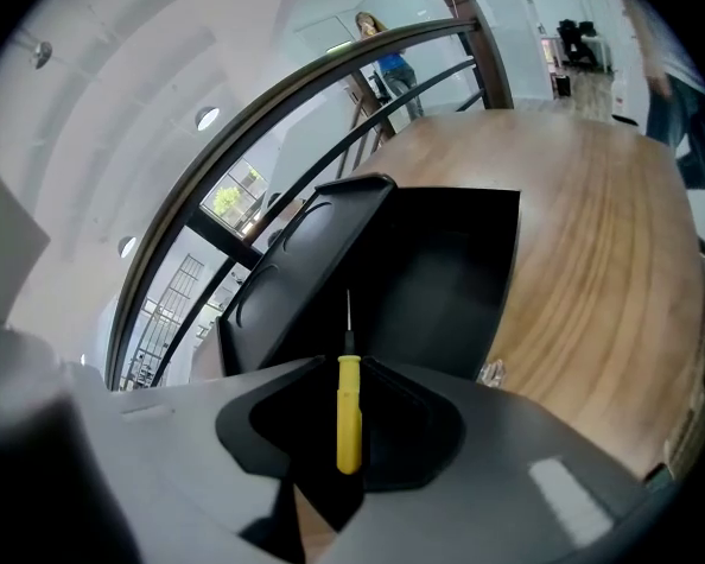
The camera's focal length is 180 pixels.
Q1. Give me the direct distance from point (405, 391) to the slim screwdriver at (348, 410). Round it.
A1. approx. 4 cm

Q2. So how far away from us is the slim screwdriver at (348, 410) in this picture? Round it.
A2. approx. 9 cm

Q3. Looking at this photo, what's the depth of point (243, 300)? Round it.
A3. approx. 21 cm

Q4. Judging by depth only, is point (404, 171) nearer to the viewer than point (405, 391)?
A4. no

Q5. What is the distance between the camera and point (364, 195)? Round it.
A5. approx. 17 cm

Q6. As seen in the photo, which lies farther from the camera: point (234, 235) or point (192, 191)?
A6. point (234, 235)

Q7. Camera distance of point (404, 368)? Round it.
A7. approx. 8 cm

